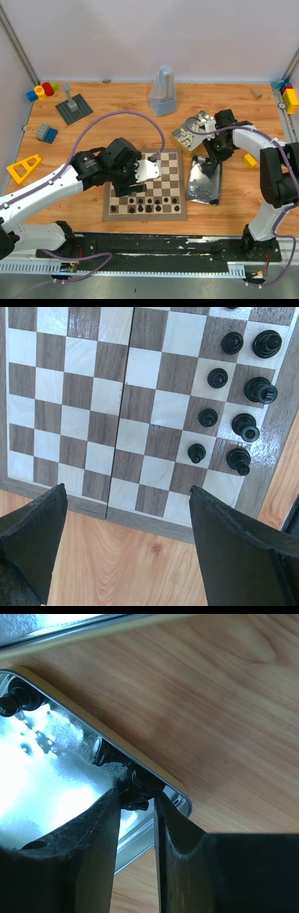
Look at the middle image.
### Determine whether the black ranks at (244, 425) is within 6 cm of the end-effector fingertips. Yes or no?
No.

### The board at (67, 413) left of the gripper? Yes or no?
Yes.

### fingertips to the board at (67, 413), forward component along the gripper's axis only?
Looks like 4.7 in.

